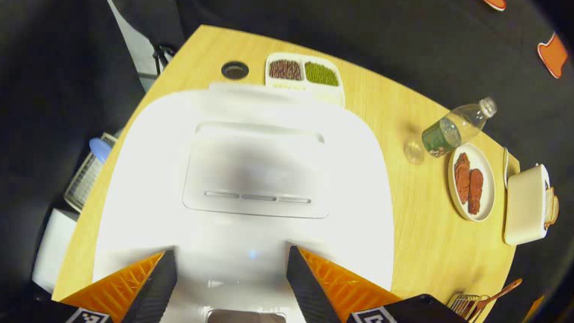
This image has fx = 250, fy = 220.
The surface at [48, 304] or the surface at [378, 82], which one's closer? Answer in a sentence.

The surface at [378, 82] and the surface at [48, 304] differ in depth, and the closer of them is the surface at [48, 304].

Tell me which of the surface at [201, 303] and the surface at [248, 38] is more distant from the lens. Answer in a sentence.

Looking at the surface at [201, 303] and the surface at [248, 38], the one further back is the surface at [248, 38].

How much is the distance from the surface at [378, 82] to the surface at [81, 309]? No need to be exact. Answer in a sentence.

A string stretched from the surface at [378, 82] to the surface at [81, 309] would measure 63cm.

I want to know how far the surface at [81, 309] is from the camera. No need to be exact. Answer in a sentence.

The camera sees the surface at [81, 309] at a depth of 5cm.

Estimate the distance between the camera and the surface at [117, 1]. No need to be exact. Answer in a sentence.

The range from the camera to the surface at [117, 1] is 49cm.

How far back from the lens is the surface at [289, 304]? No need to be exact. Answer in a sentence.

The surface at [289, 304] lies at roughly 15cm from the camera.

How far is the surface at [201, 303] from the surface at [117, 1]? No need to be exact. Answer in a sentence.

As the crow flies, the surface at [201, 303] to the surface at [117, 1] is 95cm.

